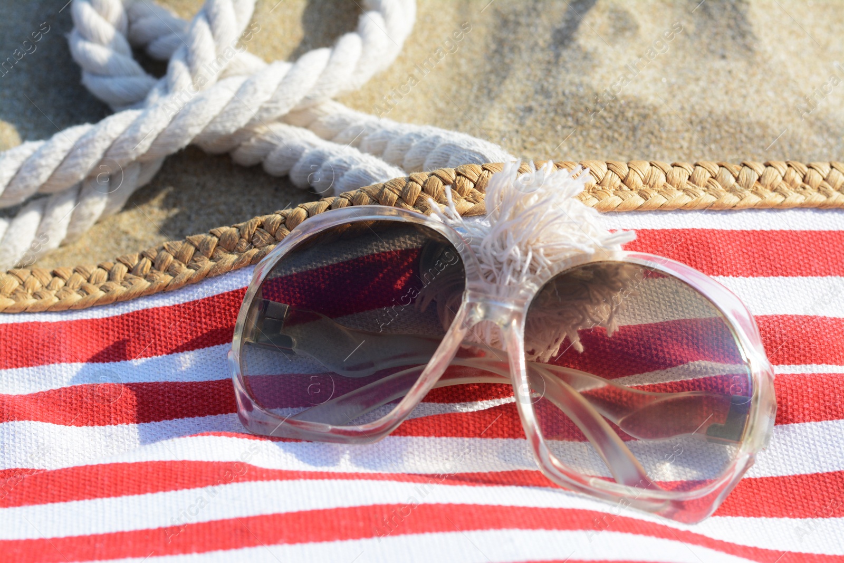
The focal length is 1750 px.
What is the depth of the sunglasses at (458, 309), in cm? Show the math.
Endpoints: (255, 268), (774, 374)
True span: about 12.8 cm
Apparent span = sqrt((774 - 255)^2 + (374 - 268)^2) = 530 px
Distance = focal length * true span / apparent span = 1750 * 12.8 / 530 = 42.3 cm
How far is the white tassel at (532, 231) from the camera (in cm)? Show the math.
Endpoints: (429, 200), (634, 237)
True span: about 5.0 cm
Apparent span = sqrt((634 - 429)^2 + (237 - 200)^2) = 208 px
Distance = focal length * true span / apparent span = 1750 * 5.0 / 208 = 42.1 cm
